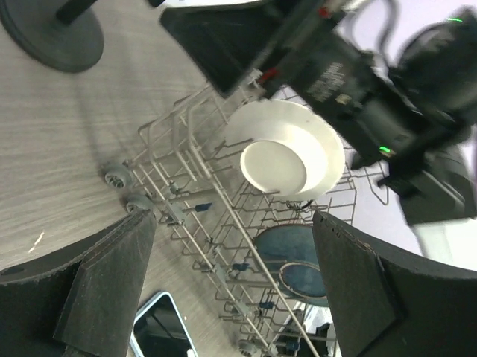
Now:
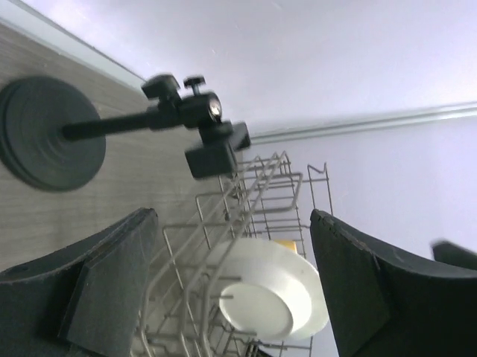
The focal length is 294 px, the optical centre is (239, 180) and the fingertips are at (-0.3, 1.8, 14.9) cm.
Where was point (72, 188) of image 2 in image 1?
[82, 69]
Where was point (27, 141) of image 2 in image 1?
[30, 24]
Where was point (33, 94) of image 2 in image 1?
out of view
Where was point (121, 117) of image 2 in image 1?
out of view
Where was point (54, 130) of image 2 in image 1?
[50, 15]
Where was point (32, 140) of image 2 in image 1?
[33, 24]
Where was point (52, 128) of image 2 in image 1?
[48, 13]
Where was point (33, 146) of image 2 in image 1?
[35, 28]
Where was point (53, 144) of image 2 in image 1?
[52, 27]
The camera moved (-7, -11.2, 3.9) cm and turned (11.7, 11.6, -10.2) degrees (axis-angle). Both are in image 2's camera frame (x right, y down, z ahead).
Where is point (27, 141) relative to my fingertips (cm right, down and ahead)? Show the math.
Match in image 1: (30, 24)
Lens distortion: small
Without the rotation = (30, 24) rotated by (-11.7, -11.6, 10.2) degrees = (-16, 35)
Parallax in y = 35 - 141 = -106 px
Pixels from centre = 35 - 180 = -145 px
Depth = (focal length * move down - pixels from centre * move ahead) / parallax = (294 * (-11.2) - (-145) * 3.9) / (-106) = (-3292.8 - (-565.5)) / (-106) = -2727.3 / (-106) = 25.7 cm
Right of the camera ~ -18.8 cm
Down from the camera ~ -3.4 cm
From the fingertips = (right, down, depth) - fingertips = (-18.8, -3.4, 25.7) - (-0.3, 1.8, 14.9) = (-18.5, -5.2, 10.8) cm
Between the fingers? no
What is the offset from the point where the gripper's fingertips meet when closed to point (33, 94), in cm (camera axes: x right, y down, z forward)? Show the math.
Match in image 1: out of view, so can't triangulate
Depth ~ 25.8 cm
Right of the camera ~ -18.4 cm
Down from the camera ~ -7.6 cm
From the fingertips = (right, down, depth) - fingertips = (-18.4, -7.6, 25.8) - (-0.3, 1.8, 14.9) = (-18.1, -9.4, 10.9) cm
Between the fingers? no
